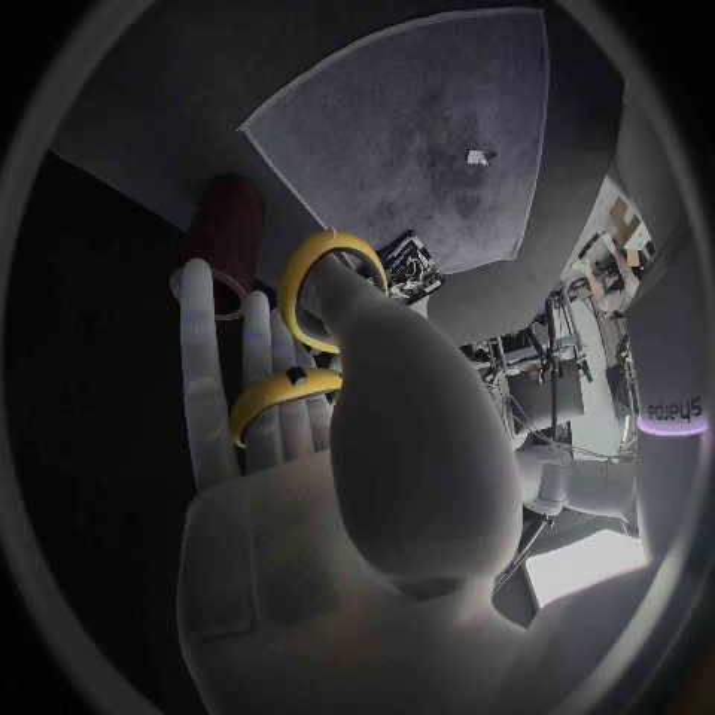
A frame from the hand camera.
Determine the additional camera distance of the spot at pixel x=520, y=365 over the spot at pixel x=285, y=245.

93.3 cm.

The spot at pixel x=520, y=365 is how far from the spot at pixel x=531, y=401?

23.8 cm.

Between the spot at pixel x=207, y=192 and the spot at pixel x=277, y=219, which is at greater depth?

The spot at pixel x=277, y=219.

